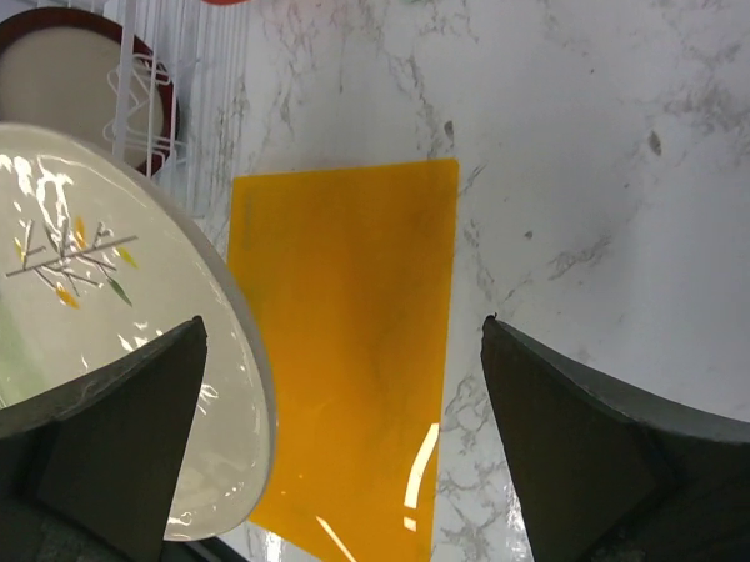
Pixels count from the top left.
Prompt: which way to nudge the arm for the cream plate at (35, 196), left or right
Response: left

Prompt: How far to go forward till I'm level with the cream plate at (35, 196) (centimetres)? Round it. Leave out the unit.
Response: 8

